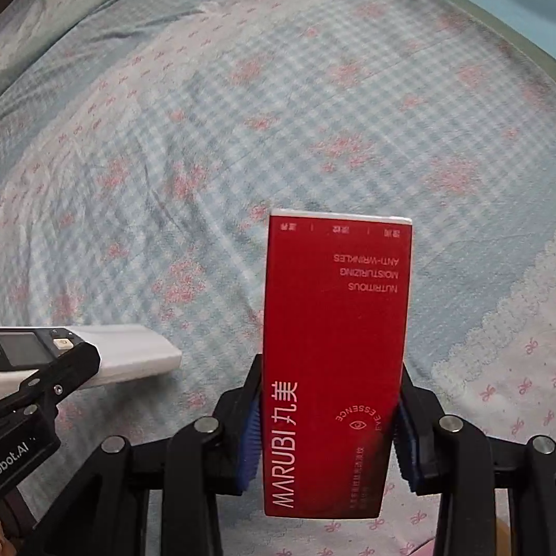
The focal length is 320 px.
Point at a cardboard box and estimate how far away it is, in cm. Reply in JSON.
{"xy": [337, 273], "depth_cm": 8.7}
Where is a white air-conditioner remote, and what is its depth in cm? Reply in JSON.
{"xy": [140, 350], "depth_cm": 20.6}
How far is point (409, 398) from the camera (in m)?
0.089
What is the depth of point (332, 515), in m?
0.090
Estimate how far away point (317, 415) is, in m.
0.088
